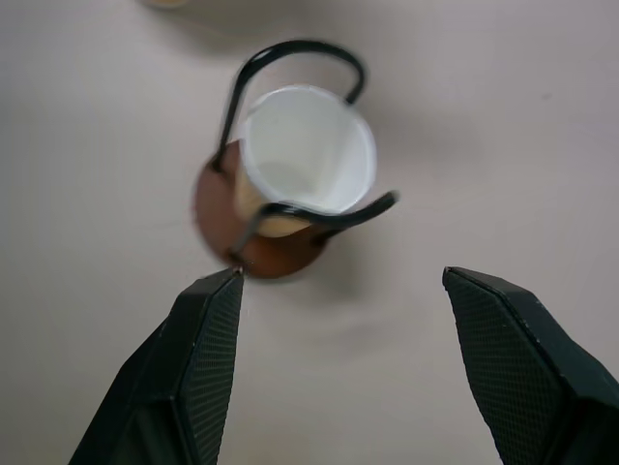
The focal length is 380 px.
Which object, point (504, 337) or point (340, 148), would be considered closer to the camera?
point (504, 337)

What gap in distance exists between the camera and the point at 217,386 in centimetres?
7.6

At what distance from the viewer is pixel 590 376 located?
0.060m

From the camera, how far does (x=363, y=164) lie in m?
0.220

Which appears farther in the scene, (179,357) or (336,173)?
(336,173)

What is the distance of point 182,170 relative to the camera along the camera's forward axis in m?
0.274

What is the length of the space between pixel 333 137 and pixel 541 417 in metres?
0.192

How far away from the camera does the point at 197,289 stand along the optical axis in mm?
81

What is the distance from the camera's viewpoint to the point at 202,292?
7.9 cm

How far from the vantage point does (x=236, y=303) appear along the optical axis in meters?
0.094

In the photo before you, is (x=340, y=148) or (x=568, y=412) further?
(x=340, y=148)

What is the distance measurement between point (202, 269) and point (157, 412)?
21.1 cm

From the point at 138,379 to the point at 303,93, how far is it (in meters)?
0.181

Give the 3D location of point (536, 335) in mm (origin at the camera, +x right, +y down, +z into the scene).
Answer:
(41, 18, 67)

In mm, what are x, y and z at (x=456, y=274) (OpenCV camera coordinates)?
(40, 11, 100)

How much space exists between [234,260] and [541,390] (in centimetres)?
22.4

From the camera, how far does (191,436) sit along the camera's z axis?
2.48 inches
